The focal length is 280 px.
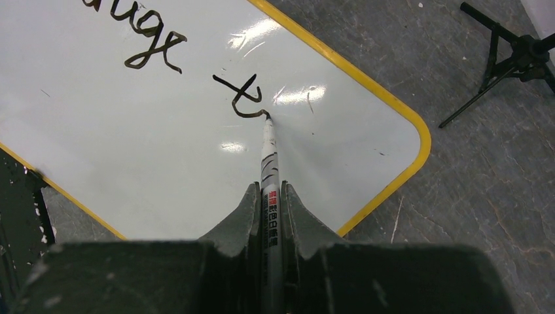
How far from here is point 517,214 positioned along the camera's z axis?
37.1 cm

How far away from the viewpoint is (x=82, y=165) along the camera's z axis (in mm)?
279

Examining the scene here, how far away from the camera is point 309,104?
18.3 centimetres

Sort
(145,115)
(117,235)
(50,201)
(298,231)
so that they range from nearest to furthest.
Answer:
(298,231), (145,115), (117,235), (50,201)

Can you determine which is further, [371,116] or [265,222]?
[371,116]

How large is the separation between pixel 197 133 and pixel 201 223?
88 millimetres

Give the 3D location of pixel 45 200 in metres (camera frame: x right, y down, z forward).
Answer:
(-0.272, 0.050, 0.331)

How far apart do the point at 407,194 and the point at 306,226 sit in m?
0.32

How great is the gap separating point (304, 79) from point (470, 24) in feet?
1.23

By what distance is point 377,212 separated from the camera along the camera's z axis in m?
0.36

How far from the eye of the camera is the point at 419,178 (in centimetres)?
36.8

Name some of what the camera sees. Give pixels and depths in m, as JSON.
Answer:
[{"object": "whiteboard", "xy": [131, 150], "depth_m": 0.249}, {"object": "white marker", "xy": [269, 163], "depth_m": 0.144}]

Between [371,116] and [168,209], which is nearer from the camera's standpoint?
[371,116]

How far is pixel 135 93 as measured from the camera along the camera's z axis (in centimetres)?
22.4

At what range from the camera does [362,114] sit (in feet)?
0.57

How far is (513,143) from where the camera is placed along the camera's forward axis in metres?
0.38

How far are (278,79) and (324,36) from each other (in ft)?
0.79

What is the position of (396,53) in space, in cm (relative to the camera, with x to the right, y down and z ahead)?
(16.6, -14.5, 38.9)
